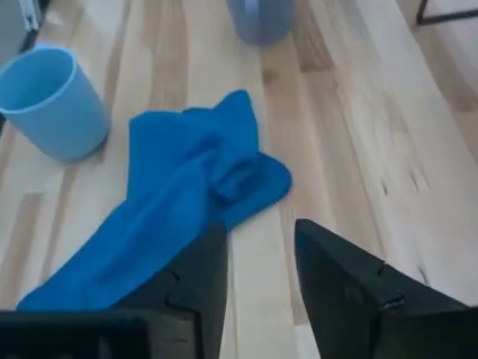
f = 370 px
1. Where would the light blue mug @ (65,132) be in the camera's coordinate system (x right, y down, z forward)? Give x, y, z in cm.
(-15.6, -3.7, 35.6)
